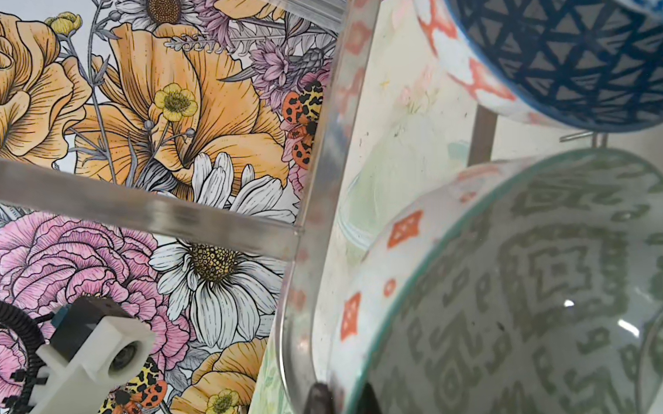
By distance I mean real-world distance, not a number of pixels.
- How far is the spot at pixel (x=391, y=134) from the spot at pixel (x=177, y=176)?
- About 41.6 centimetres
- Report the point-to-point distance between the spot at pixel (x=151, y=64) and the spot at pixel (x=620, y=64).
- About 66.0 centimetres
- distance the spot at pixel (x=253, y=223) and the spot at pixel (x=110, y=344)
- About 15.1 centimetres
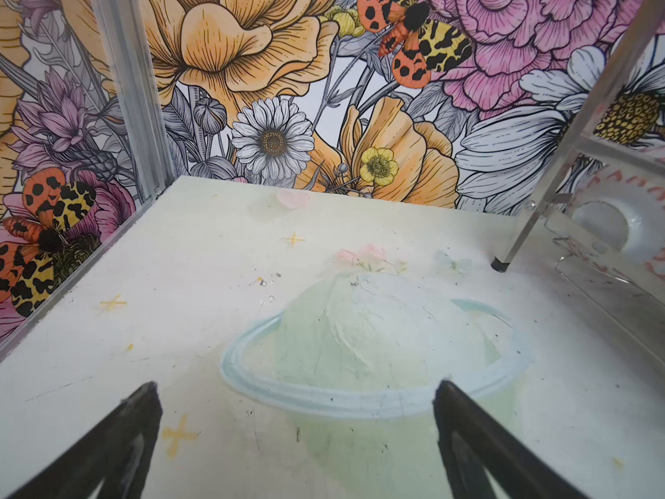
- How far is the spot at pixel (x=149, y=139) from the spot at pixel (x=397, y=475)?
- About 47.5 centimetres
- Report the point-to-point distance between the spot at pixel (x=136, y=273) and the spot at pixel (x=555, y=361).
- About 40.0 centimetres
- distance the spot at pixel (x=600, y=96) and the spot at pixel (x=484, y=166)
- About 18.8 centimetres
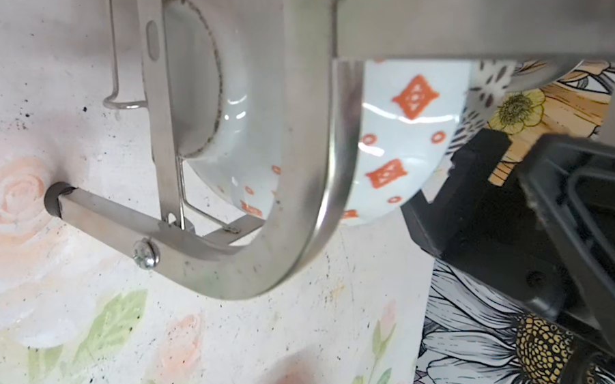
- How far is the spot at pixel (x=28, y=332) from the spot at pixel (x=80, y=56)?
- About 12.8 centimetres
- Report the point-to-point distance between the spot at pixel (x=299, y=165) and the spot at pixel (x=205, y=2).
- About 5.8 centimetres
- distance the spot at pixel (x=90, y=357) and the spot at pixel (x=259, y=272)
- About 17.0 centimetres
